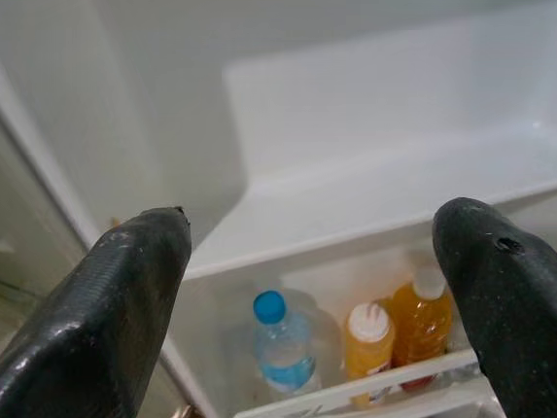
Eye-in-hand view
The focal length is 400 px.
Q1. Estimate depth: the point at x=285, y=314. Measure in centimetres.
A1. 39.0 centimeters.

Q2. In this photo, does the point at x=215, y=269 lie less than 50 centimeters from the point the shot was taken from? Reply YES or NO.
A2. YES.

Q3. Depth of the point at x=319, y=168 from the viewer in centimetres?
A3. 31.9 centimeters.

